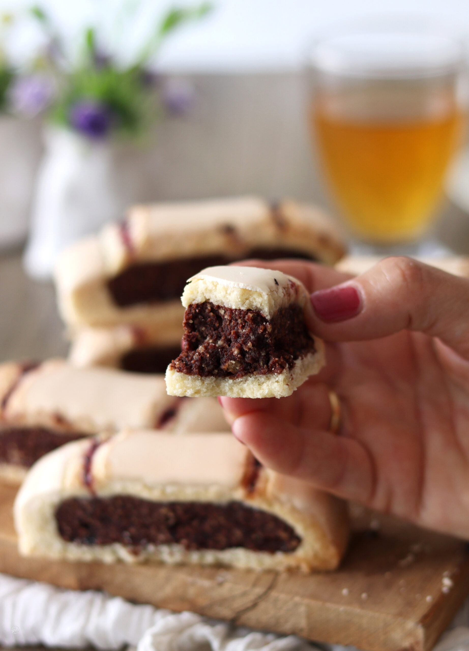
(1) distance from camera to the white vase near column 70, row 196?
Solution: ~638 millimetres
